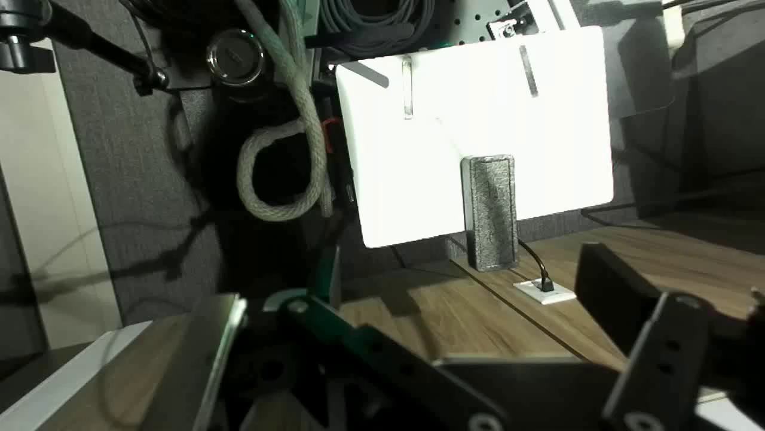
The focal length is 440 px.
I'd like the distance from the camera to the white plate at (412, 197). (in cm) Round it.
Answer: 48 centimetres.
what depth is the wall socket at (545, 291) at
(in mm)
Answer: 995 millimetres.
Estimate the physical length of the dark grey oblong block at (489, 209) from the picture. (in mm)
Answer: 127 millimetres.
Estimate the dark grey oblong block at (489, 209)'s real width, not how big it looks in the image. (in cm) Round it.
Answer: 6 centimetres.
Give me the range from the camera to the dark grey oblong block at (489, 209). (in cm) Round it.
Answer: 49 centimetres.
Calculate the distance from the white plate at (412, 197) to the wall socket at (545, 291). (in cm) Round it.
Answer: 64 centimetres.
